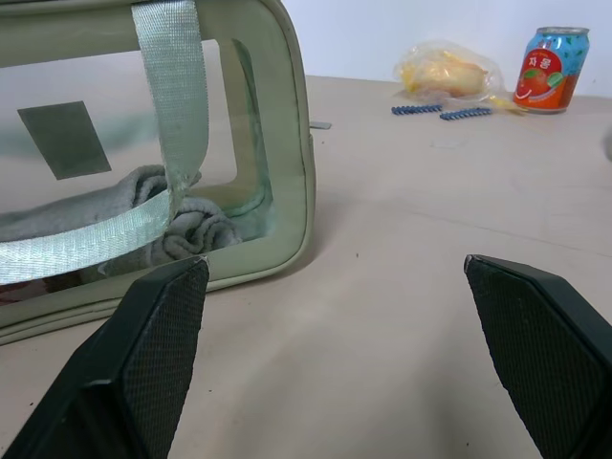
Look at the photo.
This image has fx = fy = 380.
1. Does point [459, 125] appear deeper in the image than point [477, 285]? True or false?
True.
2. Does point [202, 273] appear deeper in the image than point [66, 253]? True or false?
False.
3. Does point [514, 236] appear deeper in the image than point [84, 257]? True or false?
True.
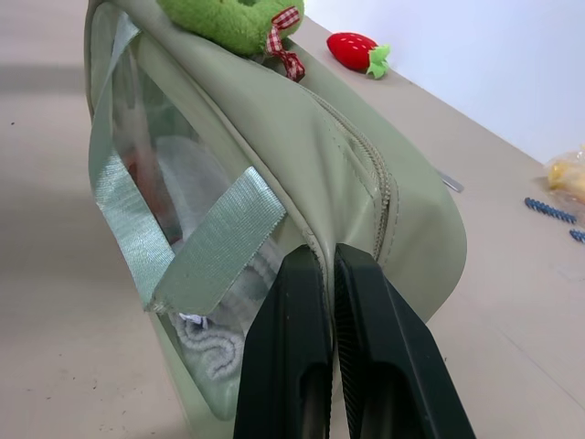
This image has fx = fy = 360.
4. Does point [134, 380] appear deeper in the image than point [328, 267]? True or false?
True.
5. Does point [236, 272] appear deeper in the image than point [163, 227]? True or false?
False.
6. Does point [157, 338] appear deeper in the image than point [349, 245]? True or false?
True.
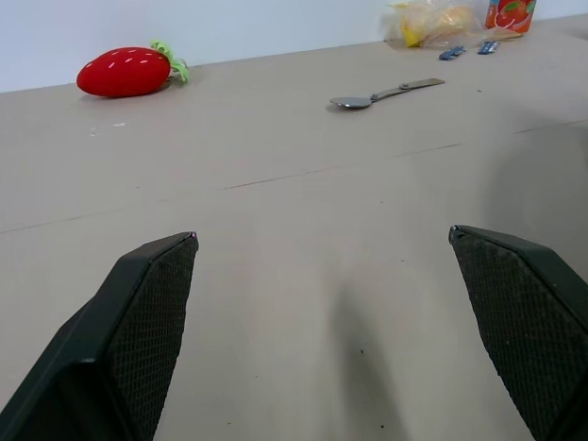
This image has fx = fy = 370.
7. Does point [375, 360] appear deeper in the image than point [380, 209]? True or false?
False.
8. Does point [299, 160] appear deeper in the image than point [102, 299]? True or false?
True.
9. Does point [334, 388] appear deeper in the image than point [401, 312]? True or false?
False.
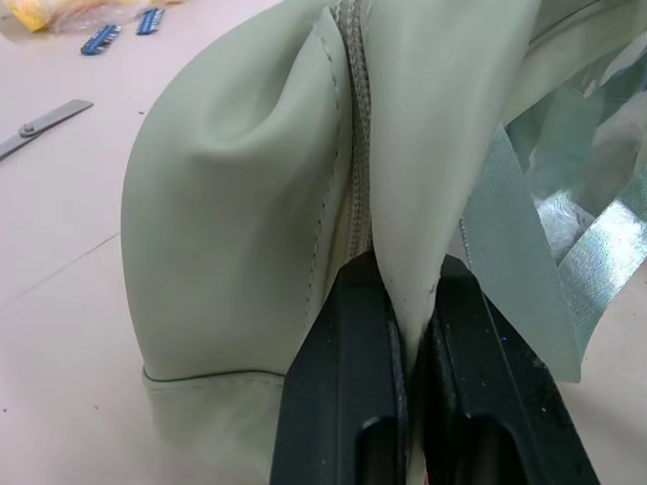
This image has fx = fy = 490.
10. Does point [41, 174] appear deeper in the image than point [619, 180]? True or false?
True.
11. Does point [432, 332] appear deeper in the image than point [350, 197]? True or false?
False.
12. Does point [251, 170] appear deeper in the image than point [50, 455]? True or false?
False.
